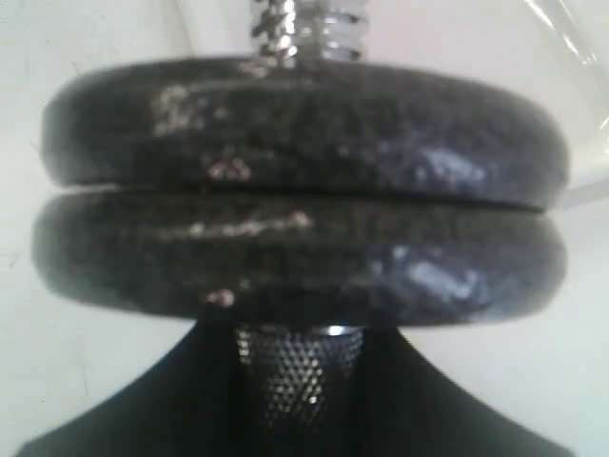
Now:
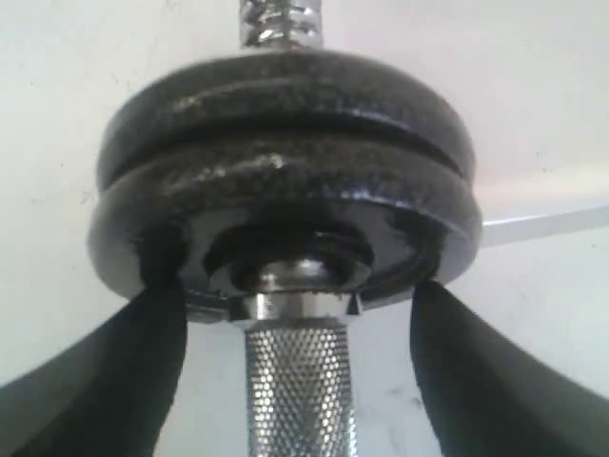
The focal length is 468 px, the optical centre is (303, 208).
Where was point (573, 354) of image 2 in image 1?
[462, 354]
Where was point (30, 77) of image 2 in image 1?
out of view
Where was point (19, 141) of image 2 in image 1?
out of view
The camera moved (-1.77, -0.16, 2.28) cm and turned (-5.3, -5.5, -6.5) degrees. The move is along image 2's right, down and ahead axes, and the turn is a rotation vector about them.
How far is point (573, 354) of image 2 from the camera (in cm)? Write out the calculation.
Same point in image 1: (462, 354)
Lens distortion: small
Corrected for the turn = (462, 354) rotated by (5.3, 5.5, 6.5) degrees = (493, 332)
Parallax in x = 493 - 573 = -80 px
Pixels from centre = 493 - 303 = 190 px
Depth = (focal length · move right - pixels from centre · move ahead) / parallax = (468 · (-1.77) - 190 · 2.28) / (-80) = (-828.36 - 433.2) / (-80) = -1261.56 / (-80) = 15.8 cm
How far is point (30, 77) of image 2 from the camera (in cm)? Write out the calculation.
Same point in image 1: out of view, so can't triangulate
Depth ≈ 17.3 cm
